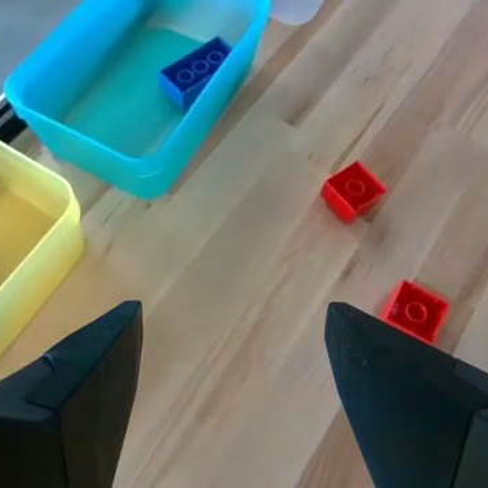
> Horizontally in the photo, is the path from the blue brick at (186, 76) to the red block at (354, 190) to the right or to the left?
right
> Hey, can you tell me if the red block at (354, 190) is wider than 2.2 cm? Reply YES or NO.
YES
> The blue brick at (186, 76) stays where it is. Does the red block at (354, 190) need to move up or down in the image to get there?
up
